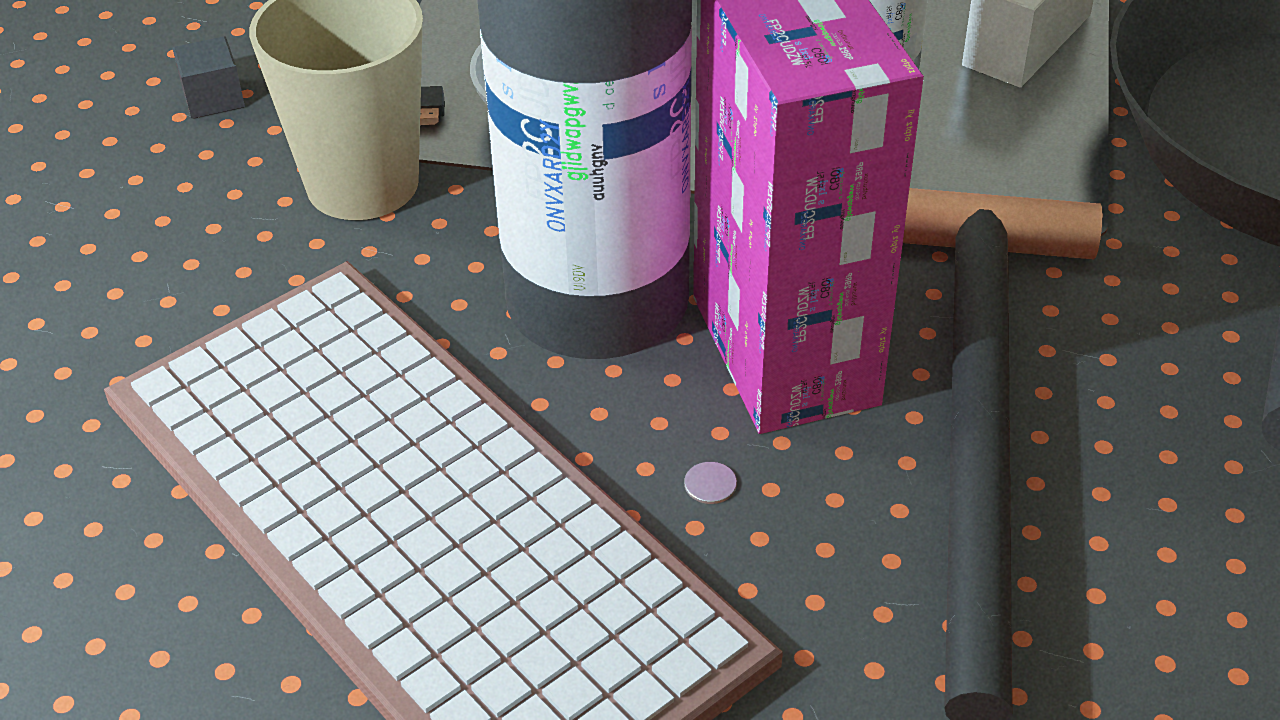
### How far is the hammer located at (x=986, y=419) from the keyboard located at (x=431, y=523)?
23.6 centimetres

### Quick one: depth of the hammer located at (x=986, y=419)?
71.7 centimetres

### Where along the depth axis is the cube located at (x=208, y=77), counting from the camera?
90.4 centimetres

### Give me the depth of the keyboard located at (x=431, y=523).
69.5 centimetres

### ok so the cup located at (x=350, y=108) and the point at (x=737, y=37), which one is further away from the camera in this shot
the cup located at (x=350, y=108)

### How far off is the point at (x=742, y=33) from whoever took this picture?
65.4 centimetres

